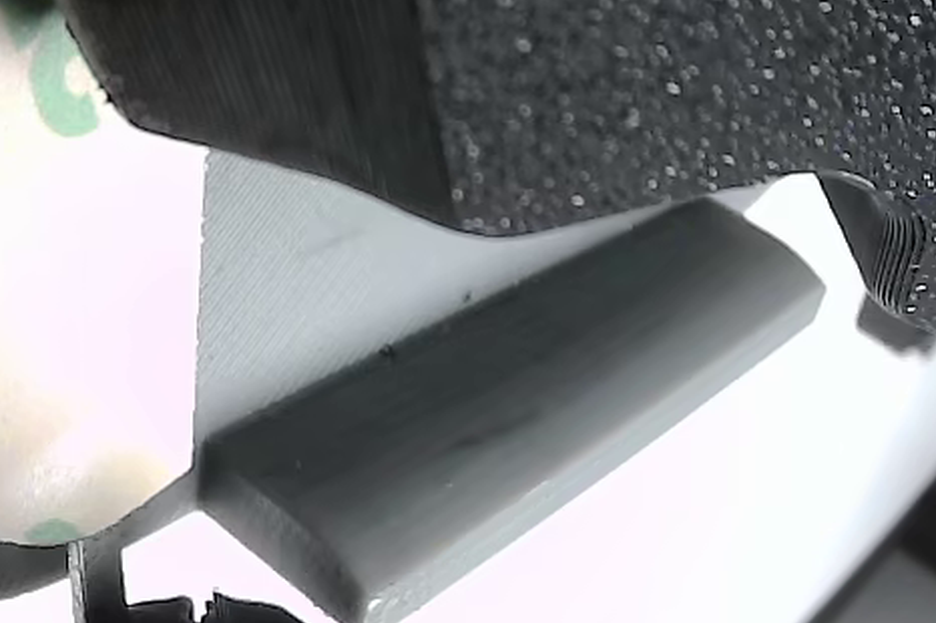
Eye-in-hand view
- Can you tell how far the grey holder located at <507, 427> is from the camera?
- roughly 13.2 cm
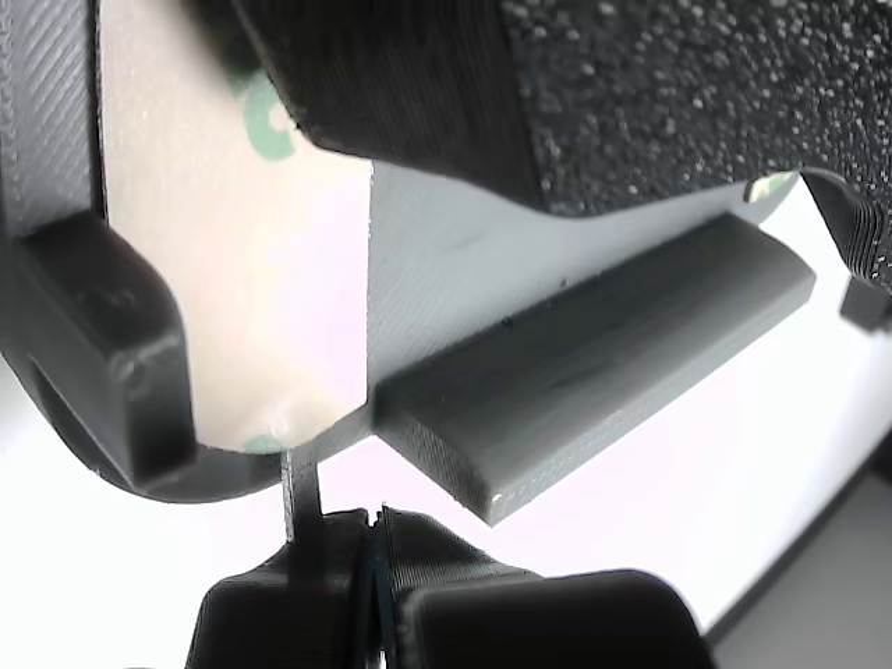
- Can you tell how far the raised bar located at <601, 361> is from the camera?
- roughly 13.1 cm
